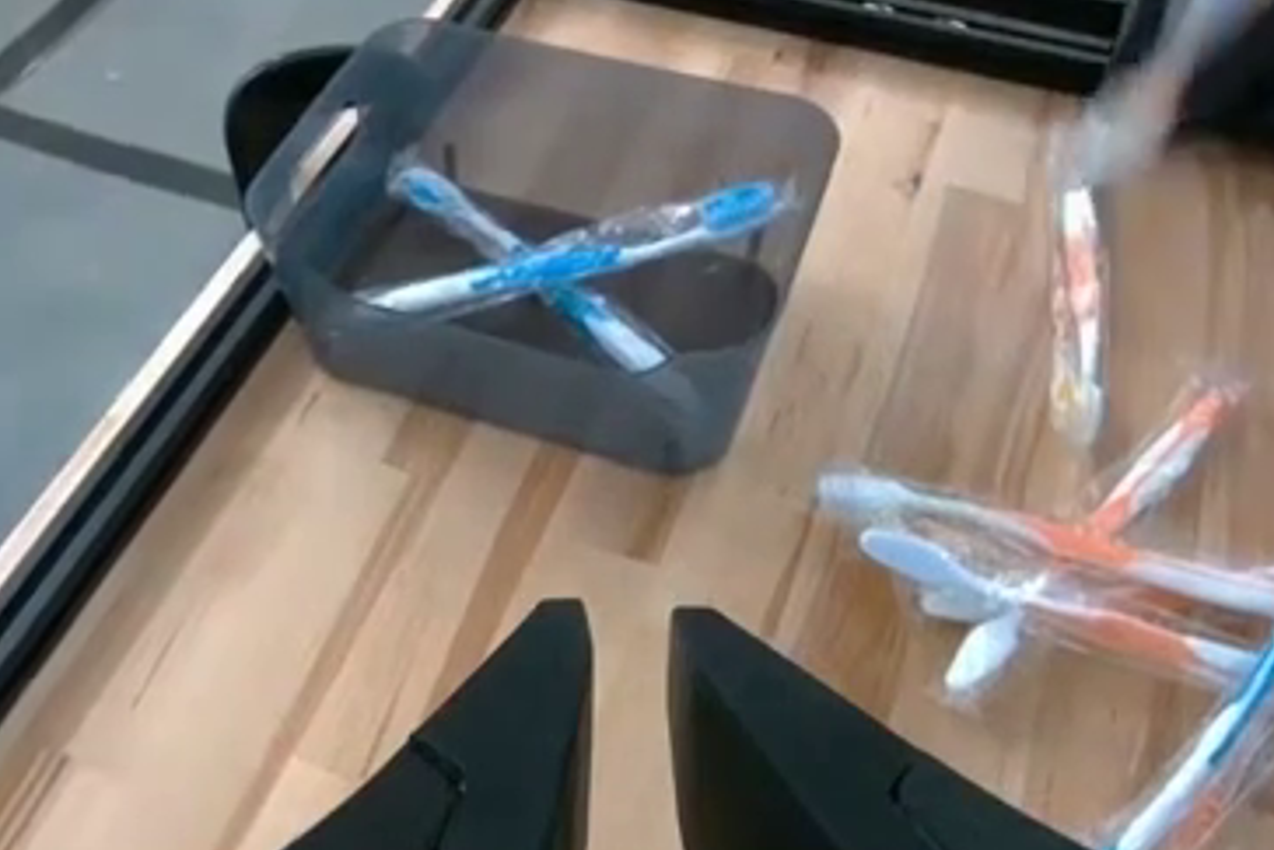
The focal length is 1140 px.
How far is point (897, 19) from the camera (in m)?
0.569
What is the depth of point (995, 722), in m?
0.370
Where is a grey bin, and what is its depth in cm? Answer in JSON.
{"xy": [579, 138], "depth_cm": 48.7}
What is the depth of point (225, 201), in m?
1.817
